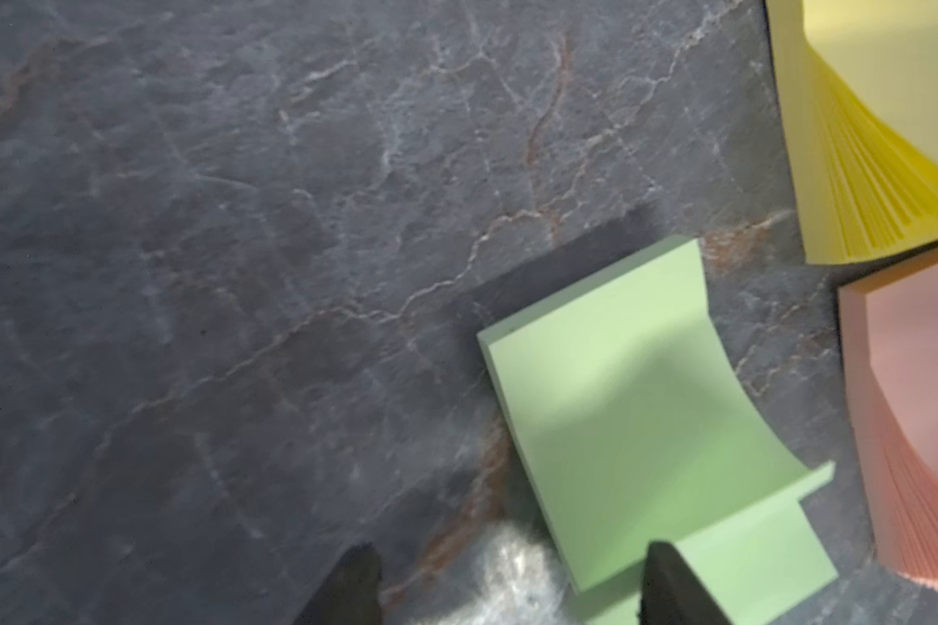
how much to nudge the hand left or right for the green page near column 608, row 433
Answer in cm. About 2.2 cm right, I think.
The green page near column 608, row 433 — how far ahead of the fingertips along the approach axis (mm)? 22 mm or so.
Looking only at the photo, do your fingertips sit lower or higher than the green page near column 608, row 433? The fingertips are lower in the photo.
